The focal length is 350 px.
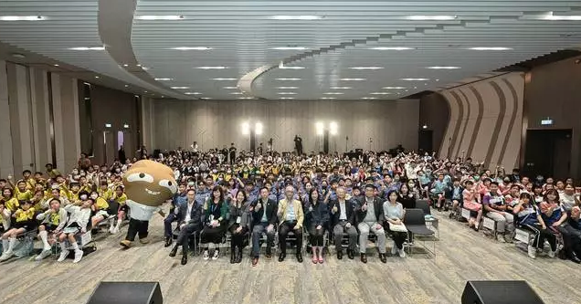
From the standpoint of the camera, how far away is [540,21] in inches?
260

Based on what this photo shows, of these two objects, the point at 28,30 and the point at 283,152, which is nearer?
the point at 28,30

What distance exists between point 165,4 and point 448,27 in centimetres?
529

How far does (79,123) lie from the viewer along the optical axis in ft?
52.0

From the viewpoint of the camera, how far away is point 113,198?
8.66m

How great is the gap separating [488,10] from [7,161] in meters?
14.2

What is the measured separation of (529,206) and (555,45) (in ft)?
13.1

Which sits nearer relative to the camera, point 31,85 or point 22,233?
point 22,233

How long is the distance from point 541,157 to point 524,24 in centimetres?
930

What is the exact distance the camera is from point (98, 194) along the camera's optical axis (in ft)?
27.2

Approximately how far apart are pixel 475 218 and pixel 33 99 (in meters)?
15.3

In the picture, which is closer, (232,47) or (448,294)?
(448,294)

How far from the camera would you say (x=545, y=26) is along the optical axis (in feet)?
22.8

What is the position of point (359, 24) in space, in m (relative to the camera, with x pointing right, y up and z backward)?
(1.30, 2.43, -6.65)

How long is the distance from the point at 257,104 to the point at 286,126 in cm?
272

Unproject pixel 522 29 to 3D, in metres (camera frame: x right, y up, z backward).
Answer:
(4.64, 2.46, -7.13)

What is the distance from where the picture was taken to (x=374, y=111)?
26052mm

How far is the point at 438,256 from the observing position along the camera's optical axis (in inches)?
270

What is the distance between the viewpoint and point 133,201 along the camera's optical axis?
738cm

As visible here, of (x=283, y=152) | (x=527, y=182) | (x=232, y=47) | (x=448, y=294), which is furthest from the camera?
(x=283, y=152)

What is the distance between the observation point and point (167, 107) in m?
25.4

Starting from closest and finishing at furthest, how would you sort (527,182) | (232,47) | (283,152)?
(232,47), (527,182), (283,152)

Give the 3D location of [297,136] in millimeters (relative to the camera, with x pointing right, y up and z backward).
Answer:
(483, 1143, -25634)
